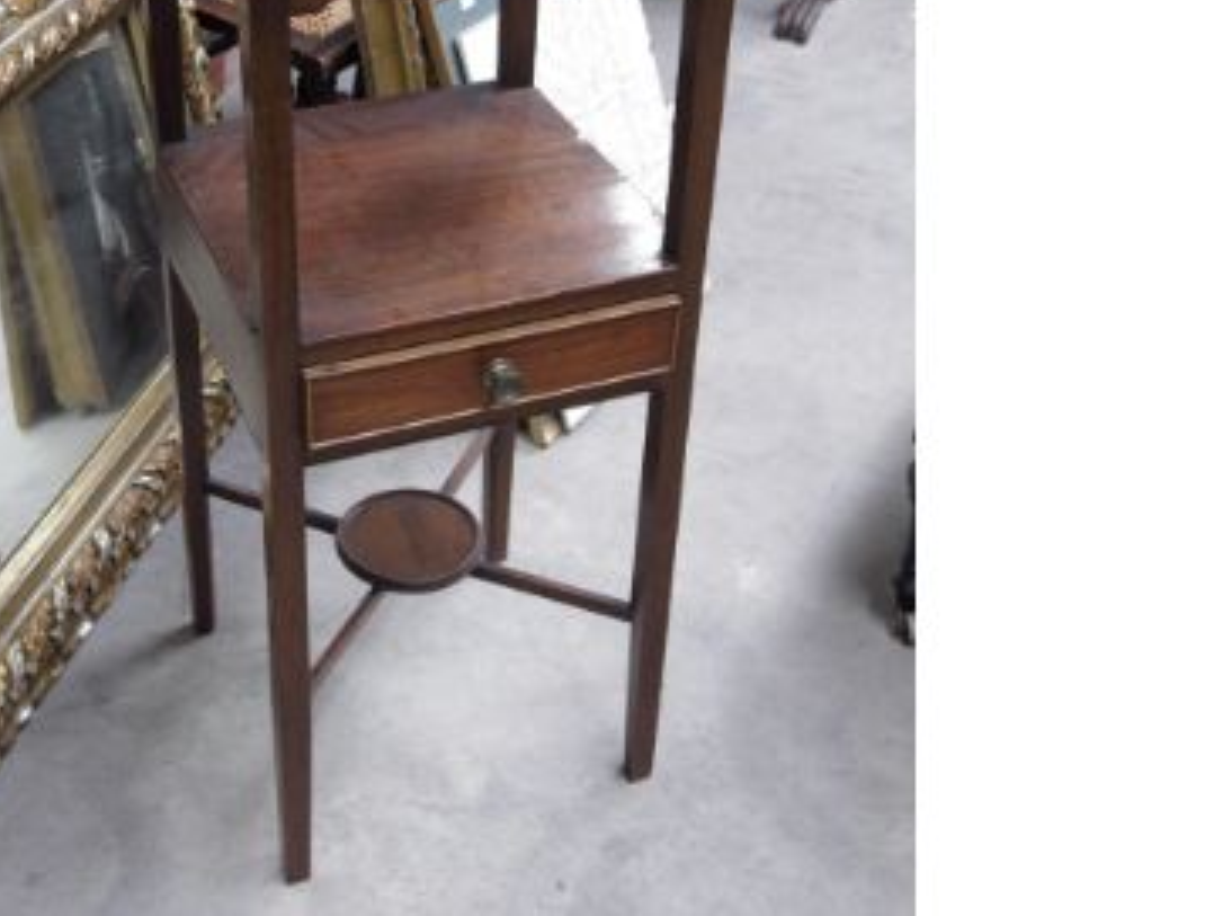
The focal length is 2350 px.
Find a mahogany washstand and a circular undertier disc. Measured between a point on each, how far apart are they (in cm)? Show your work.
Mahogany washstand: at (427, 190), depth ≈ 173.9 cm
Circular undertier disc: at (410, 539), depth ≈ 192.3 cm
Offset across the image ≈ 27.9 cm
Depth offset = 192.3 − 173.9 = 18.4 cm
Distance = √(offset across the image² + depth offset²) = √(27.9² + 18.4²) = 33.4 cm
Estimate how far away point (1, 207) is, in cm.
195.9
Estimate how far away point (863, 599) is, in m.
2.120
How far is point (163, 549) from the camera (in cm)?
216.5
